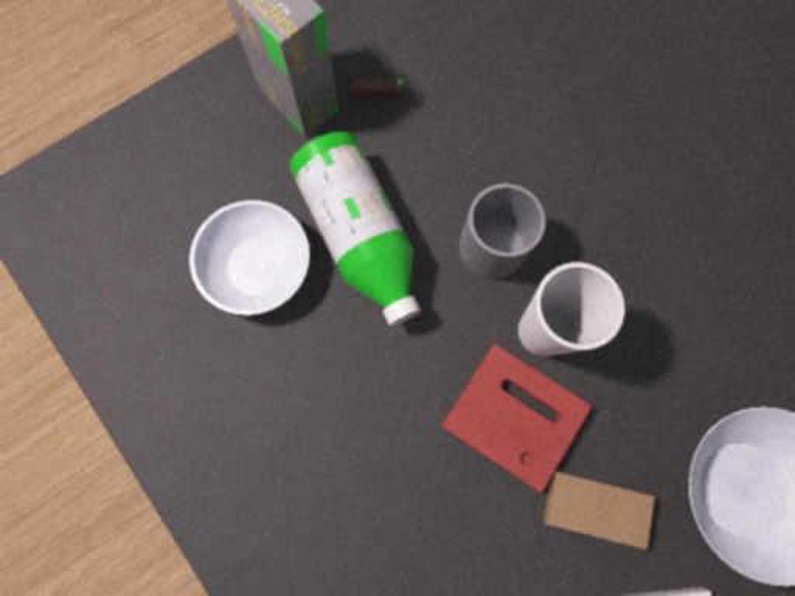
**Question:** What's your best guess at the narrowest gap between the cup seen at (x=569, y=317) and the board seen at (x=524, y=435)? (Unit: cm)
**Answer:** around 1.4 cm

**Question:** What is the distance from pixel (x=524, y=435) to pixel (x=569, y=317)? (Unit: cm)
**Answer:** around 11.4 cm

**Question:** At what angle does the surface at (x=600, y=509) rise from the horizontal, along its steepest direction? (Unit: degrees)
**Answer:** around 0°

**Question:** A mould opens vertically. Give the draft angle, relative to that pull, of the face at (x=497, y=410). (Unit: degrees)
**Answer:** around 90°

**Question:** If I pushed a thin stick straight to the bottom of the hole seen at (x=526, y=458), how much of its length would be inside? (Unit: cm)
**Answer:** around 0.6 cm

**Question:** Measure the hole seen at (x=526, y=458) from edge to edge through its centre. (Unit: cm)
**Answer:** around 1.2 cm

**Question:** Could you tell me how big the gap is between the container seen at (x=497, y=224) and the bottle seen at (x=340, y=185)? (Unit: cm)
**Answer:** around 4.7 cm

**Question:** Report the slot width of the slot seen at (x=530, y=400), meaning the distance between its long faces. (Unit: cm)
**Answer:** around 1.1 cm

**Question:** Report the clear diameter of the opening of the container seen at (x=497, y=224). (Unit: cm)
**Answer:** around 5.8 cm

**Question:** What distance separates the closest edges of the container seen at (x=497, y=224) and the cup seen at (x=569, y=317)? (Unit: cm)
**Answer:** around 3.1 cm

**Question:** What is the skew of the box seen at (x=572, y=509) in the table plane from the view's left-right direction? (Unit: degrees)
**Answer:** around 14°

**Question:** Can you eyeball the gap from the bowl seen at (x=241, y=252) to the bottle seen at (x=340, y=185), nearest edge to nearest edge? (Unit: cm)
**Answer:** around 1.4 cm

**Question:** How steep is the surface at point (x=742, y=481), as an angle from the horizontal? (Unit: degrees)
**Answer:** around 0°

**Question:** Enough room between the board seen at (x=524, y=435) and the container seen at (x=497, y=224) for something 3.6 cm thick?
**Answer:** yes

